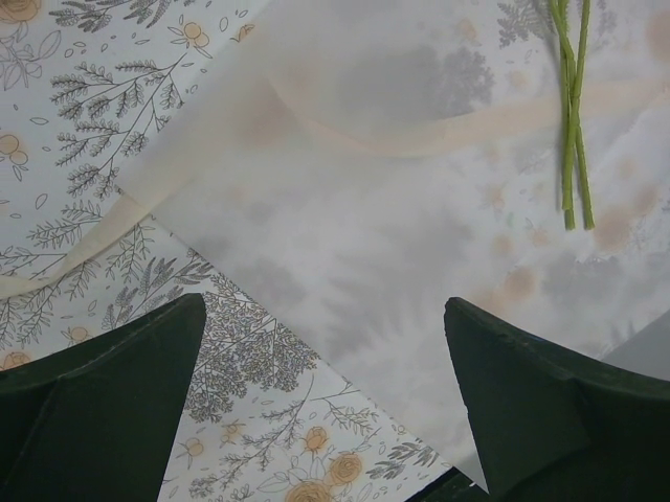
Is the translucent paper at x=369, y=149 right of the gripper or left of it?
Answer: right
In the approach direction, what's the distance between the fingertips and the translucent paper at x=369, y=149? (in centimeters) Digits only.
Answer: 18
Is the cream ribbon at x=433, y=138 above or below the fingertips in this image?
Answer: above
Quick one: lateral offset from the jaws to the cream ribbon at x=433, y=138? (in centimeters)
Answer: 8 to the right
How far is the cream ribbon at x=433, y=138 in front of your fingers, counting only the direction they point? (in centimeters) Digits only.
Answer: 19
